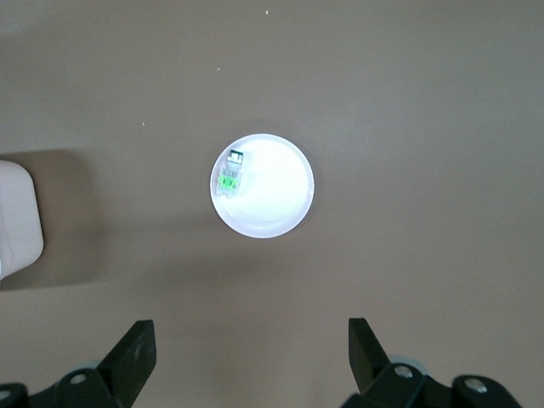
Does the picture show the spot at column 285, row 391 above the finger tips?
no

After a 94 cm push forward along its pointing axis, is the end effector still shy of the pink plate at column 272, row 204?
no

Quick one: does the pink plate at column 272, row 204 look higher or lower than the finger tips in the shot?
higher

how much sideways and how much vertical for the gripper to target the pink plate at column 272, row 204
right 1.2 cm, up 1.0 cm

